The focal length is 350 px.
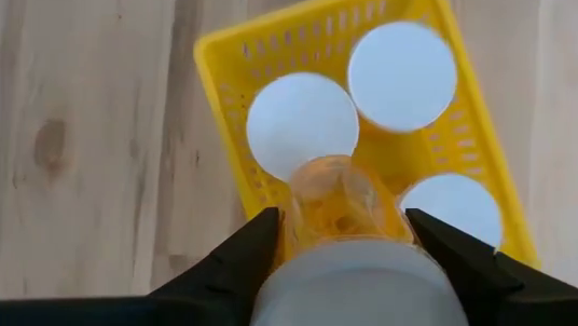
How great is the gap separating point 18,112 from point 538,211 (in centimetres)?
31.5

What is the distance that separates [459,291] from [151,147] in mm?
187

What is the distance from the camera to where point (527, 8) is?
0.203 meters

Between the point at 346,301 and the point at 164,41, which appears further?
the point at 164,41

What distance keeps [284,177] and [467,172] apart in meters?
0.093

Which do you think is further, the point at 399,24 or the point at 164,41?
the point at 164,41

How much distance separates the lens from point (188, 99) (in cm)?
21.2

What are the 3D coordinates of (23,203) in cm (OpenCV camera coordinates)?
(-15.5, 2.4, 21.4)

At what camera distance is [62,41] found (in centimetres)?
21.6

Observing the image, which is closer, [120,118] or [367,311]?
[367,311]

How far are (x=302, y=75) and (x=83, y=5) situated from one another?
0.526 ft

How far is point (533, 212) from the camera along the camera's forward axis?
0.656 feet

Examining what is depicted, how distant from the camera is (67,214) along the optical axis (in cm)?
21.3

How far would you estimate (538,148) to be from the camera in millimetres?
201

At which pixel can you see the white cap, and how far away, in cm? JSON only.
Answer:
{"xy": [357, 301], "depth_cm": 6.1}

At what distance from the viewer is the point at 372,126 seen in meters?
0.143

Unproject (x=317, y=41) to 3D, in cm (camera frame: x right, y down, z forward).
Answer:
(1.4, -5.8, 16.6)

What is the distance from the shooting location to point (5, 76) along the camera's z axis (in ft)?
0.712
